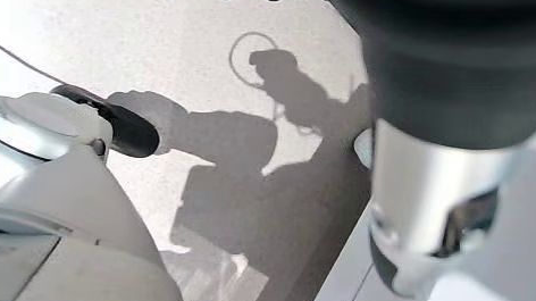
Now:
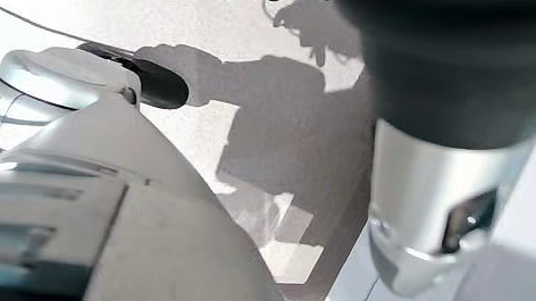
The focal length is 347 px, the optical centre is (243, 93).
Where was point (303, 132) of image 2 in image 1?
[267, 191]
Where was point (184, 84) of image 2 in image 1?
[155, 133]
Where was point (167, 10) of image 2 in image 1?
[150, 61]
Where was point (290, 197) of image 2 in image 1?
[247, 257]
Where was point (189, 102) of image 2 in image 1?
[158, 152]
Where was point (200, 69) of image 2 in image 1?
[173, 120]
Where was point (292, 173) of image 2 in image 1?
[251, 232]
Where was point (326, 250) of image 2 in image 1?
out of view
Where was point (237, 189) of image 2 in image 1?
[194, 246]
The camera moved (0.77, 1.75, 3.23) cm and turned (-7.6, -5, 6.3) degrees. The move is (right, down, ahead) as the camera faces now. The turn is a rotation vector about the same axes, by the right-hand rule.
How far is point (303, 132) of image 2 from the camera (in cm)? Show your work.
Same point in image 1: (267, 191)
Lens distortion: small
Corrected for the turn = (267, 191) rotated by (7.6, 5, -6.3) degrees = (305, 139)
Shift in y = 139 - 132 = 7 px, too small to triangulate
Depth ≈ 77.0 cm
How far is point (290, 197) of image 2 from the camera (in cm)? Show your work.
Same point in image 1: (247, 257)
Lens distortion: small
Corrected for the turn = (247, 257) rotated by (7.6, 5, -6.3) degrees = (291, 202)
Shift in y = 202 - 197 = 5 px, too small to triangulate
Depth ≈ 78.3 cm
